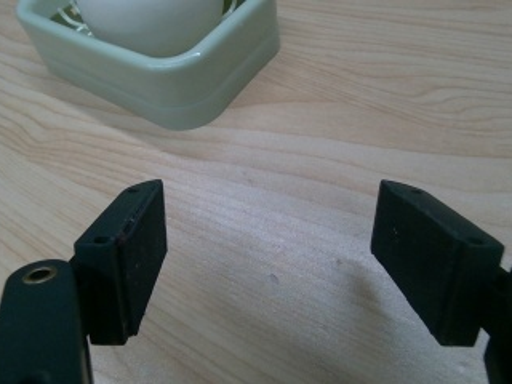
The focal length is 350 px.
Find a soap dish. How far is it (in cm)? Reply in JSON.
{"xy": [178, 90], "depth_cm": 14.2}
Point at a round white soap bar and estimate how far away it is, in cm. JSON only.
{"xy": [156, 28], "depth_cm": 14.4}
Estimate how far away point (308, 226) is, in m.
0.126
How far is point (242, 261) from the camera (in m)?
0.122
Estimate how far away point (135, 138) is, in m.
0.160
